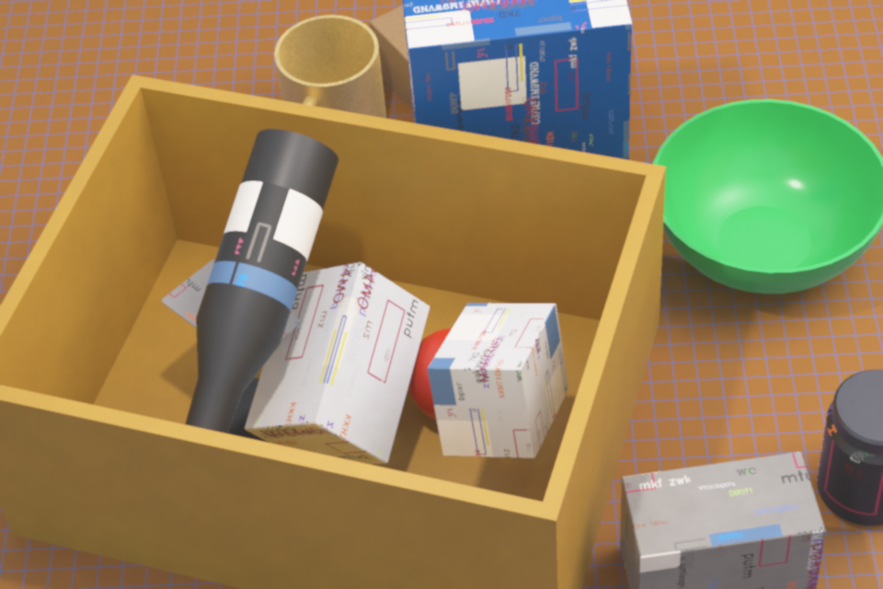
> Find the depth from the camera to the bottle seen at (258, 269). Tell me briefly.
Approximately 1.30 m.
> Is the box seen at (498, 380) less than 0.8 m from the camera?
no
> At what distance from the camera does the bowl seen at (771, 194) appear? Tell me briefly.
Somewhere near 1.53 m.
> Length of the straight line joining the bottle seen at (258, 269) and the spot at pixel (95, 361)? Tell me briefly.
Somewhere around 0.20 m.
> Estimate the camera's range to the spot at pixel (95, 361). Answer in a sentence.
It's roughly 1.43 m from the lens.
